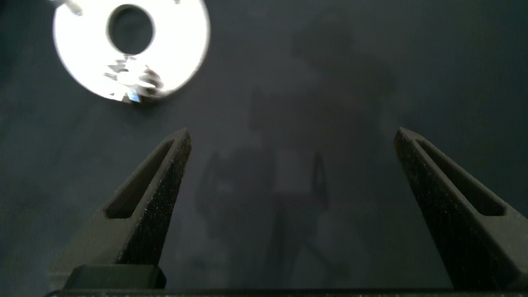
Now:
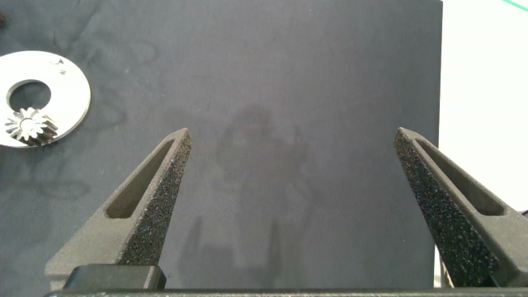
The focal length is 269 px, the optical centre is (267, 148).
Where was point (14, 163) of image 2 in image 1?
[111, 120]
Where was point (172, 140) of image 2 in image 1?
on the gripper
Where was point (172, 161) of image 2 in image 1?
on the gripper
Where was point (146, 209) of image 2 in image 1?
on the gripper
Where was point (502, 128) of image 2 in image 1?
out of view
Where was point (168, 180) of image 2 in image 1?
on the gripper
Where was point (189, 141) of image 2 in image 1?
on the gripper
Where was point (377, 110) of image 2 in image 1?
out of view
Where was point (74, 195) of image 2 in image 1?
hidden
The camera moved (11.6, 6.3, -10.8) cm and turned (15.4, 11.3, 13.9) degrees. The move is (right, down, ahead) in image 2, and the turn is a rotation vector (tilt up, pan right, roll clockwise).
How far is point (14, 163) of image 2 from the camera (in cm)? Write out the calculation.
In image 1: (111, 120)
Lens distortion: small
With the camera's turn undone = (111, 120) rotated by (-15.4, -11.3, -13.9) degrees = (30, 247)
Parallax in y = 247 - 163 = 84 px
Pixels from centre = 247 - 148 = 99 px
Depth = (focal length · move down - pixels from centre · move ahead) / parallax = (269 · 6.3 - 99 · (-10.8)) / 84 = (1694.7 - (-1069.2)) / 84 = 2763.9 / 84 = 32.9 cm
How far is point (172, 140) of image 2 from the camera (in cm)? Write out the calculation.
In image 1: it moves with the camera, so can't triangulate
Estimated depth ≈ 11.0 cm
